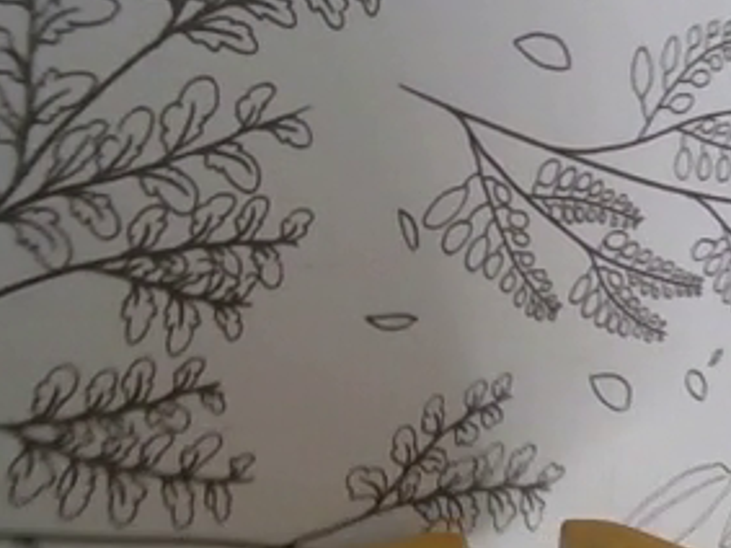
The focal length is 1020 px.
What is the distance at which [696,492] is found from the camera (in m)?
0.117

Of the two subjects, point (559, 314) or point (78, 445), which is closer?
point (78, 445)

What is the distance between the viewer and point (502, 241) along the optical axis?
0.092 m

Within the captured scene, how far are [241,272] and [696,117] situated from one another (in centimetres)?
5.0

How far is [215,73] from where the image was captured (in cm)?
7.5

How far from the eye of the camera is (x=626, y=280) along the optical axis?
102 mm

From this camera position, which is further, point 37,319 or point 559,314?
point 559,314

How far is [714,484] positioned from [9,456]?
0.080 meters

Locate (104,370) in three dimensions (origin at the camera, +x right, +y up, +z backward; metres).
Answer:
(-0.019, -0.007, -0.077)

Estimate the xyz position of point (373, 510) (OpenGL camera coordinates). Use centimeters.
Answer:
(0.1, -2.1, -9.3)

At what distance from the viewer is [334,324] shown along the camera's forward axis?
0.086 m

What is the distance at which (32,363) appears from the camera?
7.4 cm

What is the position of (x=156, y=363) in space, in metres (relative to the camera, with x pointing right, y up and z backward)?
(-0.015, -0.006, -0.079)

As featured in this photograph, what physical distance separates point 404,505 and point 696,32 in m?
0.054

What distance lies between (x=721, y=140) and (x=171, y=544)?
0.066 m

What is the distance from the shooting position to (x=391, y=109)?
0.083 m

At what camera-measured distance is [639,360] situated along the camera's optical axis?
10.6 cm

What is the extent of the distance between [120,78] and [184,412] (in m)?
0.026

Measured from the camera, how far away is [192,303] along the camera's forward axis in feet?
0.259
